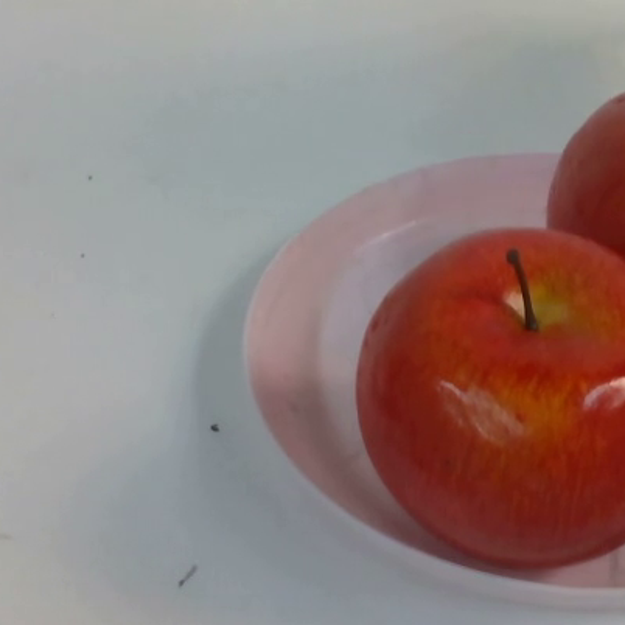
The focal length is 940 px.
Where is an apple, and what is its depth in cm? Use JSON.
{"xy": [529, 369], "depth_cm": 18.8}
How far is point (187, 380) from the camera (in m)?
0.295
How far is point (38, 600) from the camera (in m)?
0.240
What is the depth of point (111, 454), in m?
0.274
